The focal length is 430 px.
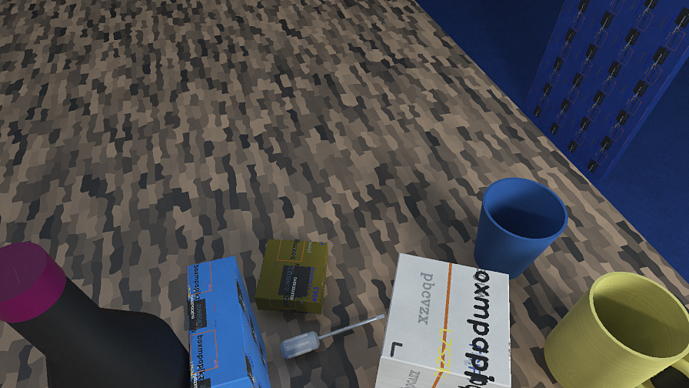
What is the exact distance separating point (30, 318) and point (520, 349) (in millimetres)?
445

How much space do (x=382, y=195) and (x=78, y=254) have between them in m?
0.404

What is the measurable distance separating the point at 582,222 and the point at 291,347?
16.50 inches

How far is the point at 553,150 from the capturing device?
26.50 inches

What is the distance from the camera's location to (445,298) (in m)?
0.269

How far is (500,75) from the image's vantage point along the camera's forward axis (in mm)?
2375

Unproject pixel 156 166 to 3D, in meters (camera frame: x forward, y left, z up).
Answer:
(0.645, 0.284, 0.041)

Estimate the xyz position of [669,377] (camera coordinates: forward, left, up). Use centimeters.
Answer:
(40.4, -30.8, -17.4)

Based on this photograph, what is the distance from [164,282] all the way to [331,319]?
20.9 cm

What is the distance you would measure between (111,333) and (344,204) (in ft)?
1.291

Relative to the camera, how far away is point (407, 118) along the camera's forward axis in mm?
723

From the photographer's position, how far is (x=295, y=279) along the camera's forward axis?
1.592ft

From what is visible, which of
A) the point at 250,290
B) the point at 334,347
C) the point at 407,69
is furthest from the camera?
the point at 407,69

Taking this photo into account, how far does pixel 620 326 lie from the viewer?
1.457 feet

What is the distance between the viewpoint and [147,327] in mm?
259

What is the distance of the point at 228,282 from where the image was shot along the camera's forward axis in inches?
12.53

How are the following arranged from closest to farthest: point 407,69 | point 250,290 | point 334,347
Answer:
point 334,347, point 250,290, point 407,69

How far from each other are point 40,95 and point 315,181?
0.542 m

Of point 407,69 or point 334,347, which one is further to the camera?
point 407,69

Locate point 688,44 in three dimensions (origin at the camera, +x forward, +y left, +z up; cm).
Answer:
(136.3, -109.9, 47.8)

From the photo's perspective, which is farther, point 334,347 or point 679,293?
point 679,293

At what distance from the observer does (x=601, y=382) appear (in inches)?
15.54

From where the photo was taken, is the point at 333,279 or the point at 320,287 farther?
the point at 333,279
